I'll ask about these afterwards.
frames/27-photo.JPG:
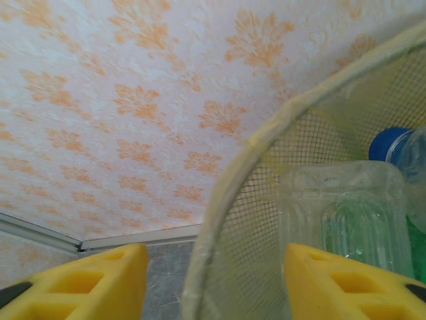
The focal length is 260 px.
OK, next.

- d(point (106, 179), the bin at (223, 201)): 0.345 m
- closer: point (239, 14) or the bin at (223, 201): the bin at (223, 201)
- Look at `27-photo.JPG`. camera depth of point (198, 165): 0.367 m
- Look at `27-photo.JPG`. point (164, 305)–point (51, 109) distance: 0.373 m
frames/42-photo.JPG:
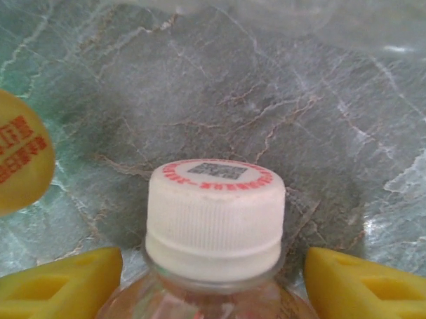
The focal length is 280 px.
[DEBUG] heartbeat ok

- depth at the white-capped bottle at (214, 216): 0.066 m
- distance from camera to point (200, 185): 0.071 m
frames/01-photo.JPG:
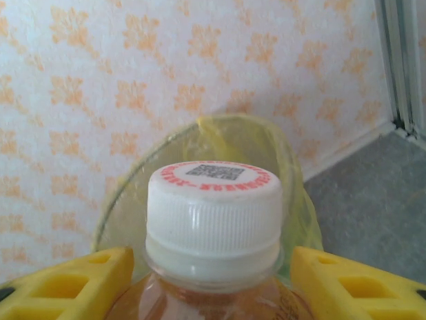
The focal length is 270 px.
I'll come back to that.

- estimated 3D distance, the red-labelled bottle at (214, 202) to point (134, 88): 0.402 m
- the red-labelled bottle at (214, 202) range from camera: 0.066 m
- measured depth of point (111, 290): 0.074 m
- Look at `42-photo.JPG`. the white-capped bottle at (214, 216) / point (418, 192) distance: 0.065 m
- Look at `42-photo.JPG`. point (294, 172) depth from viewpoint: 0.086 m
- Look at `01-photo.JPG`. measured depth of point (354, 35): 0.453 m
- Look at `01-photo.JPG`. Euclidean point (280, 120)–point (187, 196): 0.484 m
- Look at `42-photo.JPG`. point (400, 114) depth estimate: 0.079 m
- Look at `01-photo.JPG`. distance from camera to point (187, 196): 0.067 m
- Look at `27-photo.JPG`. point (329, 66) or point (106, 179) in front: point (329, 66)
